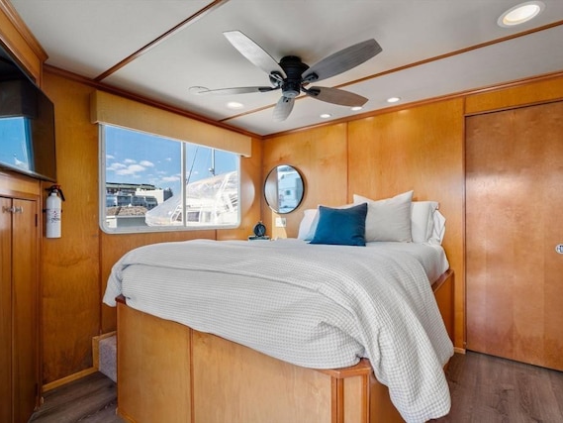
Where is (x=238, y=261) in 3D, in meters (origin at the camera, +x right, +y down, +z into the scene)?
(-0.20, 0.23, 1.42)

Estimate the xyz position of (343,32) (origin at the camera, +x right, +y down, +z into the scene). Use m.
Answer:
(0.38, -1.09, 1.80)

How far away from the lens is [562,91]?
7.42 feet

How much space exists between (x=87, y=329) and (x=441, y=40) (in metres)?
3.36

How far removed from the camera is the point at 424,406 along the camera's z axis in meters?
0.97

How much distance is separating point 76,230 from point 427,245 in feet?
9.54

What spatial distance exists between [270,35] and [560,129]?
2.38 metres

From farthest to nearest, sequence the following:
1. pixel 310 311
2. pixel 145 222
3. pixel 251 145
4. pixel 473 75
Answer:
1. pixel 251 145
2. pixel 145 222
3. pixel 473 75
4. pixel 310 311

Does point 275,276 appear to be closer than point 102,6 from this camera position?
Yes

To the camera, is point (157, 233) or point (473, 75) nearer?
point (473, 75)

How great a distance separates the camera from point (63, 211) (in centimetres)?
237

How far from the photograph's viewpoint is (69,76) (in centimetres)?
240

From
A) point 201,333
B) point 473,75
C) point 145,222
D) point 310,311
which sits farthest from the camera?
point 145,222

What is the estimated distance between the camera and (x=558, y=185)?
7.47 feet

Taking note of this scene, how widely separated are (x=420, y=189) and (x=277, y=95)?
5.46 ft

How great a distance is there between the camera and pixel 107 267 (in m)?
2.62

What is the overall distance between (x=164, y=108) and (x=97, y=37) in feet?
3.66

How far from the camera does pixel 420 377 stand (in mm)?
1009

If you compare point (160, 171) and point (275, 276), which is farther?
point (160, 171)

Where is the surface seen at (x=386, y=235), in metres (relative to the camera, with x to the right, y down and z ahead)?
(0.93, 0.21, 2.58)

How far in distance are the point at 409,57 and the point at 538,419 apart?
2456 mm

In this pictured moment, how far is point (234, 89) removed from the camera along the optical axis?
2072mm

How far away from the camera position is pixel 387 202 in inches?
107
